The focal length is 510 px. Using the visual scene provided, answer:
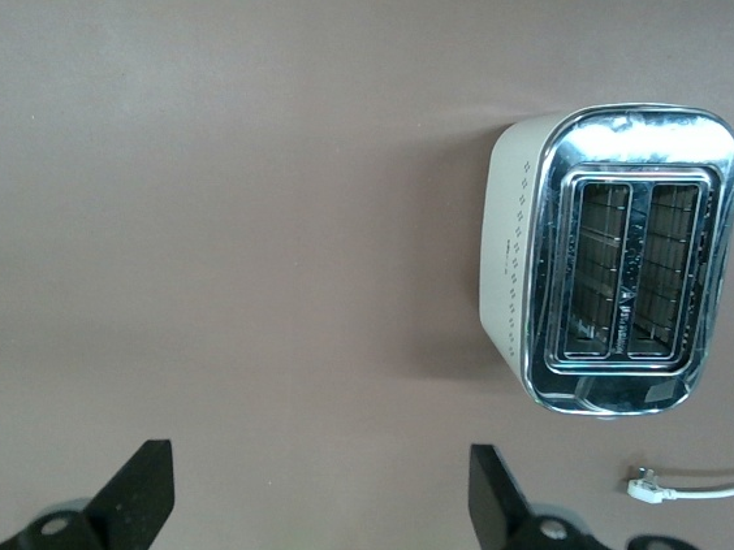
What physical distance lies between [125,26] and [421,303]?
1.422ft

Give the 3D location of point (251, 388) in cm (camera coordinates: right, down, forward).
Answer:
(-13.9, 13.6, 60.5)

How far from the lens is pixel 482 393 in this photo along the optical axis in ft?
2.002

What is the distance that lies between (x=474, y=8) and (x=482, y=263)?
0.265 metres

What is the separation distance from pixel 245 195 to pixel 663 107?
0.399m

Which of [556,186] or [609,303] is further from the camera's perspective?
[609,303]

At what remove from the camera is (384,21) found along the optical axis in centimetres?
51.6

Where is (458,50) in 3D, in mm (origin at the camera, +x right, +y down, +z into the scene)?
(96, -235, 523)

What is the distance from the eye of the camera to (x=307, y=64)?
524 mm

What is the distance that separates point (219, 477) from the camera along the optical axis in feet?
2.070

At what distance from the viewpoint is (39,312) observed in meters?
0.579

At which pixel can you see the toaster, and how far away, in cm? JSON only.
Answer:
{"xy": [616, 269], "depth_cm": 40.3}

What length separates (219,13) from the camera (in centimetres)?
51.1

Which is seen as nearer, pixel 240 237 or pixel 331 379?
pixel 240 237

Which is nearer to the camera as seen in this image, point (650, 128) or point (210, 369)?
point (650, 128)

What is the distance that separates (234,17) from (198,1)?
0.040 metres

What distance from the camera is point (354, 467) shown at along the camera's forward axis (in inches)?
24.84

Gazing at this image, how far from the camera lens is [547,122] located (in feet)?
1.343
